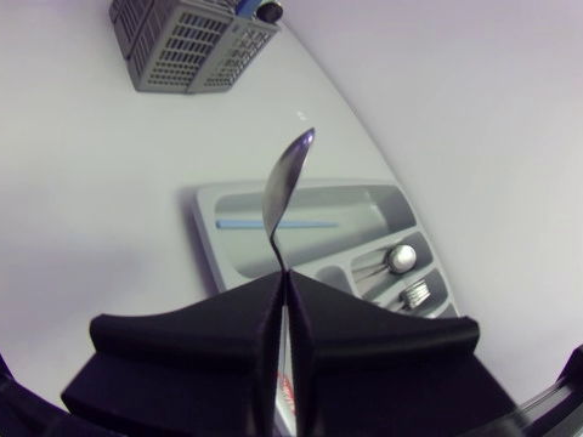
1. What's the z-distance of point (415, 266) from the camera, in m? A rough figure will do.
0.41
2. Determine the distance from point (187, 13) to point (168, 15). I need it in m. A rough figure will do.
0.02
3. Where along the depth axis is point (269, 22), counting from the camera, in m? A rough figure will do.
0.25
4. So how far away from us is point (238, 74) in this picture, in m? A rough figure will do.
0.32
